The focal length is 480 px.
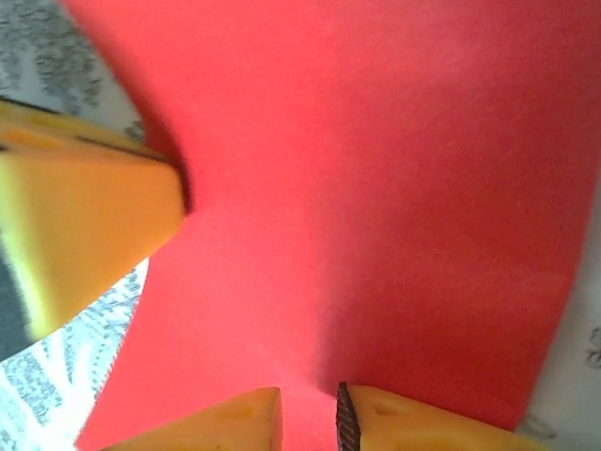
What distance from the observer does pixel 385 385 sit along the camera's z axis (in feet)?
0.285

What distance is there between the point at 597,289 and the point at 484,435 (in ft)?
0.086

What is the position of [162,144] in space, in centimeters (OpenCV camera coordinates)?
(-3.2, -1.9, 10.9)

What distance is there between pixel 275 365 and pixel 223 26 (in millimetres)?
70

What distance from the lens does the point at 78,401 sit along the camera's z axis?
0.205 m

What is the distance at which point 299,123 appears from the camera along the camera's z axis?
81 mm

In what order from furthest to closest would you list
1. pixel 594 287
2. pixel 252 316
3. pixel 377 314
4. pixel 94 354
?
pixel 94 354 > pixel 252 316 > pixel 377 314 > pixel 594 287

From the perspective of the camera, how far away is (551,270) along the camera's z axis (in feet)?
0.209

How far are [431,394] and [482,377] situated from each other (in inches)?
0.41

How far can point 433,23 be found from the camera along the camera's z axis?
0.062 meters

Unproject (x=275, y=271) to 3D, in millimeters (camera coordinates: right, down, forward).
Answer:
(-5, 9, 96)

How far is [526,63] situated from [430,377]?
5.1 centimetres

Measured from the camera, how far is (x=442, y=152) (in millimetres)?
67

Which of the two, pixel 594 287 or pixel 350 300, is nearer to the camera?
pixel 594 287

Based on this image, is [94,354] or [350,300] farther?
[94,354]

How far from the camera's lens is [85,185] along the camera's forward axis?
86 mm

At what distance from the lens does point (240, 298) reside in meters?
0.105

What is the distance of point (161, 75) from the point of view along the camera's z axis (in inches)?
4.01

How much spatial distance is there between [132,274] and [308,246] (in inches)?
2.84

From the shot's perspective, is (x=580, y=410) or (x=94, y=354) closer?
(x=580, y=410)

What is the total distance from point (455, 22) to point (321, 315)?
5.5cm

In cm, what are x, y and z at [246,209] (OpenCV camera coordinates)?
(-1.1, -0.3, 9.7)

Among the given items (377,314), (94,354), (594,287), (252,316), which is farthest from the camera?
(94,354)
